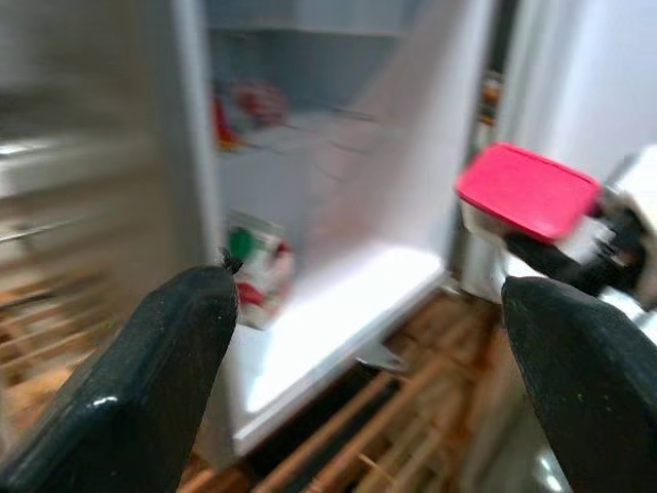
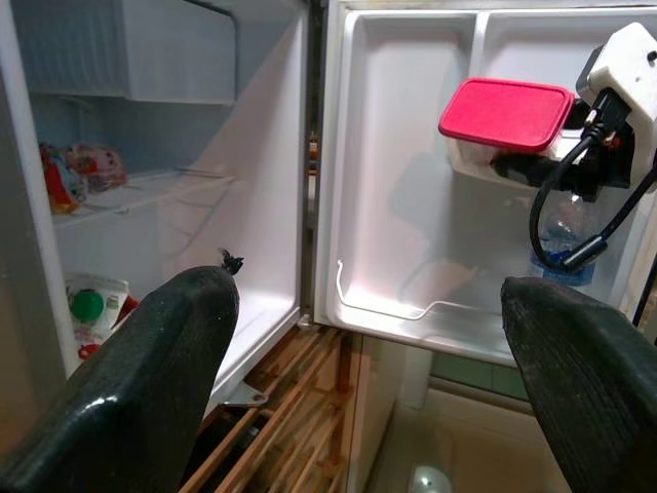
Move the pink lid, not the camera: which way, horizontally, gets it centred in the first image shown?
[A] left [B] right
A

